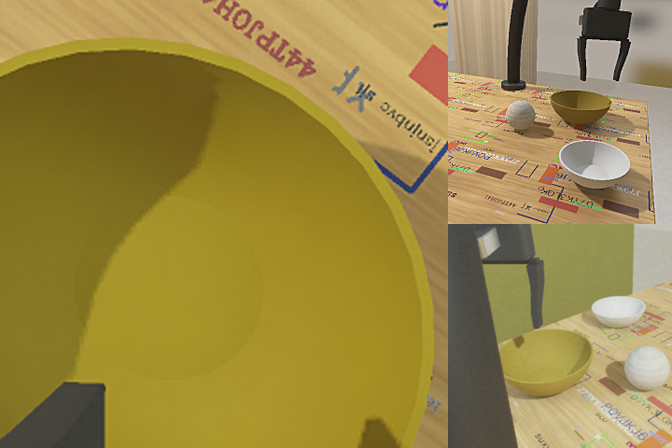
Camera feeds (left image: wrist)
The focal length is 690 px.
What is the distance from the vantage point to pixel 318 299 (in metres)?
0.225

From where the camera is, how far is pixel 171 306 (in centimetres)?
23.9

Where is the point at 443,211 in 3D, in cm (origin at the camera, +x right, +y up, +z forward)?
(7.4, 0.4, 22.7)

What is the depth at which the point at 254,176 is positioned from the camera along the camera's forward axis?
22.1cm

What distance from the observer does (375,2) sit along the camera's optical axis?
0.218m

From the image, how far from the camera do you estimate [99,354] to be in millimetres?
245

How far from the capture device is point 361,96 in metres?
0.223

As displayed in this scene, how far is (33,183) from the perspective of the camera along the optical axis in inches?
8.81

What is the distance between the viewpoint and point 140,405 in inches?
9.63

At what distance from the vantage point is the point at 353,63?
0.222 metres
